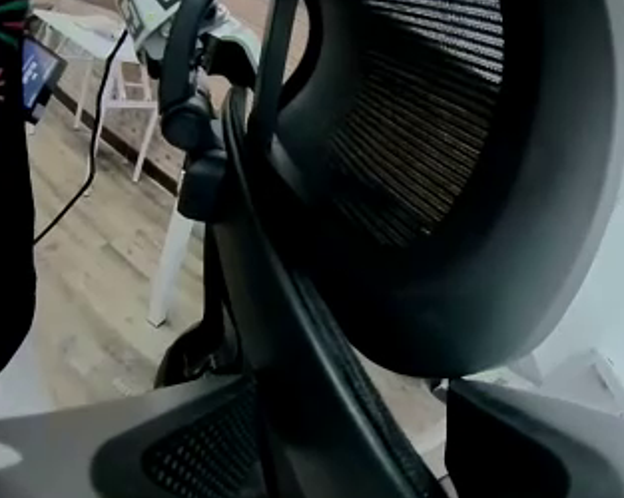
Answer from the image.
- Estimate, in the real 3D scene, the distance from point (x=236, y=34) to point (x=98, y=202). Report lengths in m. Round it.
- 1.54 m.
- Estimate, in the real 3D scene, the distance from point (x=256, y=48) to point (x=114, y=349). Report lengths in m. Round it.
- 1.12 m.
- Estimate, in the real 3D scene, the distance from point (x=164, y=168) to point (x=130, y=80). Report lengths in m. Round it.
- 0.55 m.
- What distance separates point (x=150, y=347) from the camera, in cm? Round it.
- 108 cm.
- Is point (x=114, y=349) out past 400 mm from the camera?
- Yes.
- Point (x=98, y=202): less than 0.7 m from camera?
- No.
